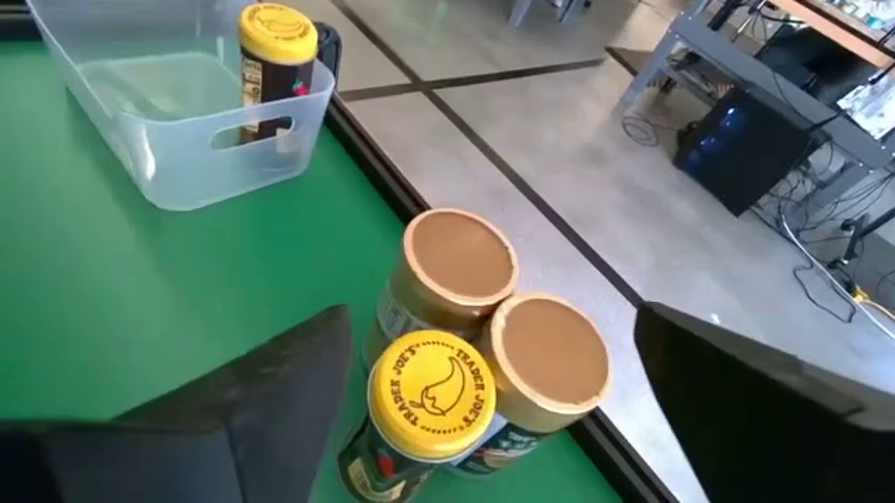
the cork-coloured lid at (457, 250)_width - 2.3 in
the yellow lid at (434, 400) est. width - 1.9 in
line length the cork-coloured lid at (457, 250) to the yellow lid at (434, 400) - 3.0 in
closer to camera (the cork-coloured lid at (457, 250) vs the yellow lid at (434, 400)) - the yellow lid
